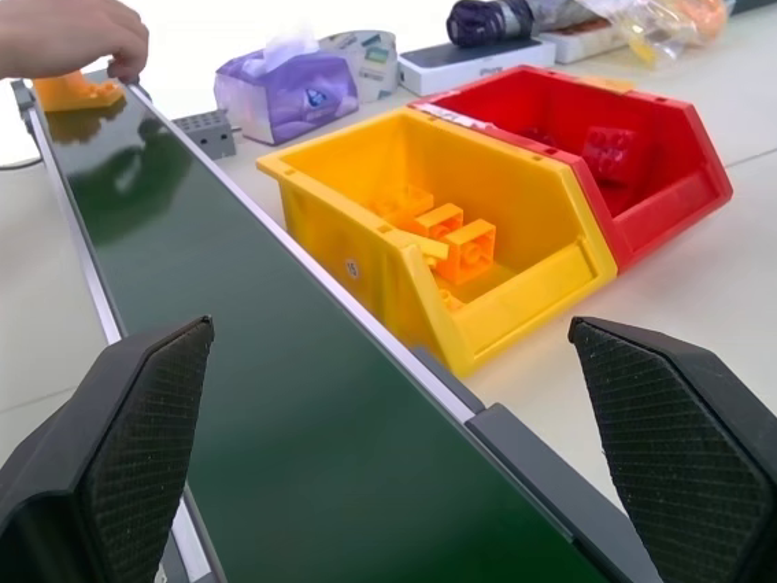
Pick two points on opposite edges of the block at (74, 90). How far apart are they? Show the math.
True size: about 7.1 cm
Edges: (36, 95), (118, 86)
Size in pixels = sqrt((118 - 36)^2 + (95 - 86)^2) = 82 px
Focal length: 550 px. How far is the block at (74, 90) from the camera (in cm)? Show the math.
Distance = focal length * true size / size in pixels = 550 * 7.1 / 82 = 47.6 cm
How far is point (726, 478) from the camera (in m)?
0.06
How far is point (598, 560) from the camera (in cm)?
12.6
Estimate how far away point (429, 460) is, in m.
0.15
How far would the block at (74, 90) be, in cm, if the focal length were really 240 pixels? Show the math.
Distance = focal length * true size / size in pixels = 240 * 7.1 / 82 = 20.8 cm
